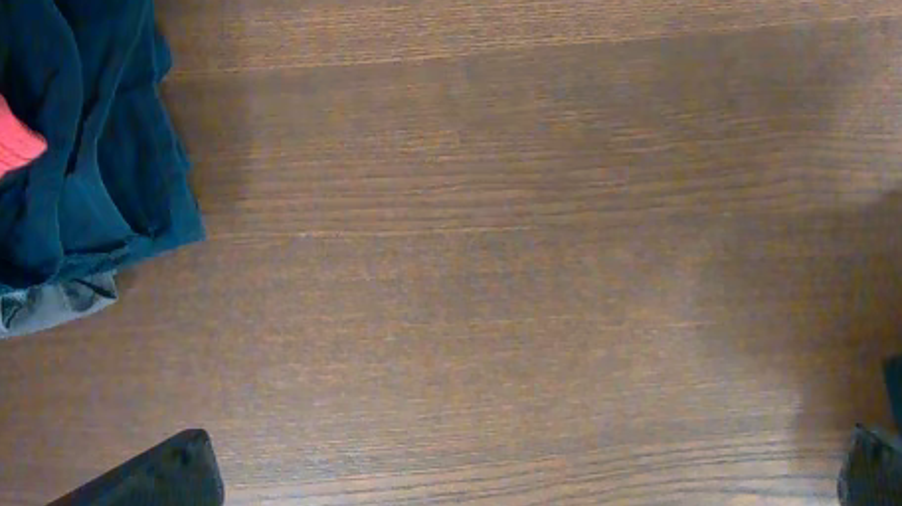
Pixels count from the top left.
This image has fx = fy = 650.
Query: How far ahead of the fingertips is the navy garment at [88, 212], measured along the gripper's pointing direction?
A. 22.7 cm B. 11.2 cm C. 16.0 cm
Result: A. 22.7 cm
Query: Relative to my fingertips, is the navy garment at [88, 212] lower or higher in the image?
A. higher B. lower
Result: A. higher
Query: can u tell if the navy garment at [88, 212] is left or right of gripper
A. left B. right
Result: A. left
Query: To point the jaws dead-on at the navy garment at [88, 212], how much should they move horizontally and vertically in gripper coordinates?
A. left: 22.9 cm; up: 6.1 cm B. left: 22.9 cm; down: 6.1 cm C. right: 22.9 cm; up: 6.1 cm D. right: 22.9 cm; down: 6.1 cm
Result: B. left: 22.9 cm; down: 6.1 cm
